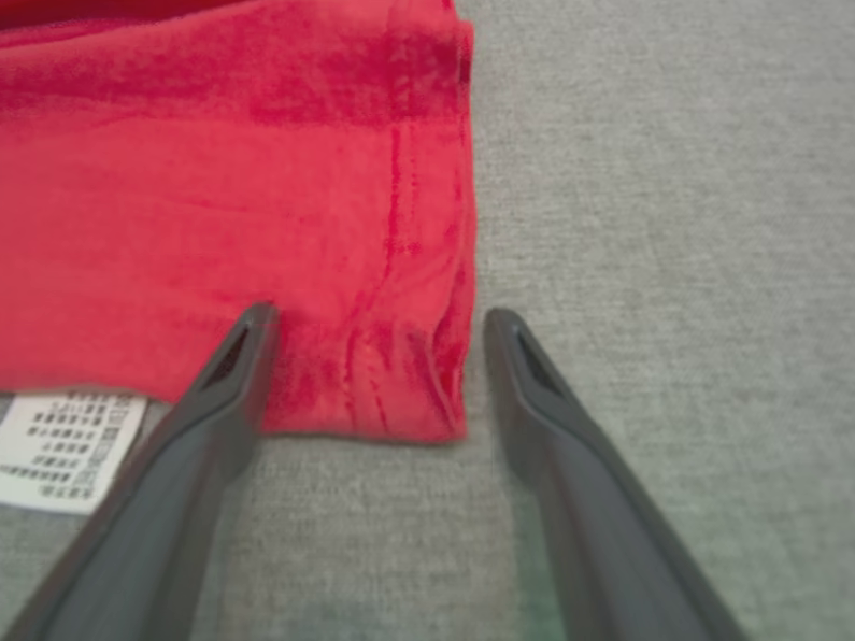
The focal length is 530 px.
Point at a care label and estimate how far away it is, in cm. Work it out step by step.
Pixel: (52, 447)
Endpoints: (37, 510), (53, 392)
Size in the image = √((53 - 37)² + (510 - 392)²) = 119 px
Physical size ≈ 2.1 cm
Depth = focal length · physical size / size in the image = 530 · 2.1 / 119 = 9.4 cm
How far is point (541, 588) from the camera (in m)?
0.080
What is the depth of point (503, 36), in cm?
15.5
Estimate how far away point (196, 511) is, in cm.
6.8
